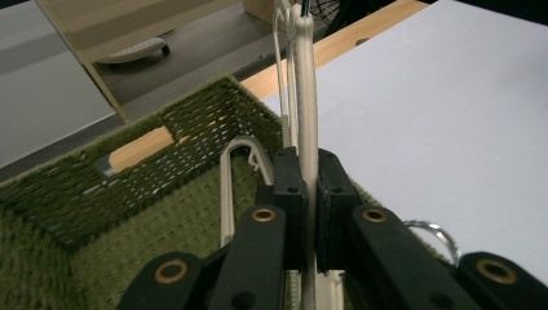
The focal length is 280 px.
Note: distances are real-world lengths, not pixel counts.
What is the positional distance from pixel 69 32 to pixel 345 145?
1231 mm

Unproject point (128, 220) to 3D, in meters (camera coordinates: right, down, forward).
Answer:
(-0.180, 0.081, 0.345)

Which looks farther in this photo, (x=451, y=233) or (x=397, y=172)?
(x=397, y=172)

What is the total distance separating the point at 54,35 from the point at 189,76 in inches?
25.30

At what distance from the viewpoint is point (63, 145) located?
1.281 m

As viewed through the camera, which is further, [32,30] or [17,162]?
[17,162]

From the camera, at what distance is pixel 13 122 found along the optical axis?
110.2 centimetres

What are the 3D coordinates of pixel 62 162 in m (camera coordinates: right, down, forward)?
(-0.202, 0.007, 0.265)

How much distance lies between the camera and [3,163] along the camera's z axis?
1167 millimetres

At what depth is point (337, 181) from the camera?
87 mm

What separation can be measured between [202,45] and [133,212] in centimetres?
166.2

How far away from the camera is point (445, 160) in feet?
1.205

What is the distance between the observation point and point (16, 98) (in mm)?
1065

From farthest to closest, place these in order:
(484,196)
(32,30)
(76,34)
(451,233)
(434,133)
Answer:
(76,34) → (32,30) → (434,133) → (484,196) → (451,233)

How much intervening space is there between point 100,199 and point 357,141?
1.096 ft

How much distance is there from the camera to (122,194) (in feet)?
1.075

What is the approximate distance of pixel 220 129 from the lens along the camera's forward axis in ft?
1.216

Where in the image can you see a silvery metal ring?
[438, 233]
